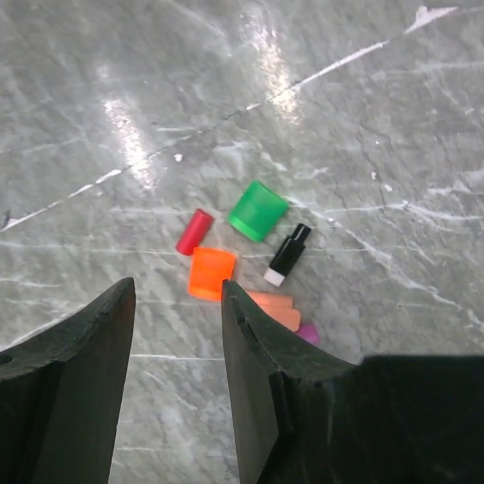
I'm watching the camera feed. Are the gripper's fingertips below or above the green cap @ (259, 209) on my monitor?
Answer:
In the photo, the gripper's fingertips are below the green cap @ (259, 209).
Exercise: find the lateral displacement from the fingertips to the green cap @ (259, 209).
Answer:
Seen from the wrist camera, the green cap @ (259, 209) is offset from the fingertips by 1.8 in right.
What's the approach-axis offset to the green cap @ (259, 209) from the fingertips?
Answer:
The forward offset of the green cap @ (259, 209) from the gripper's fingertips along the approach axis is 3.4 in.
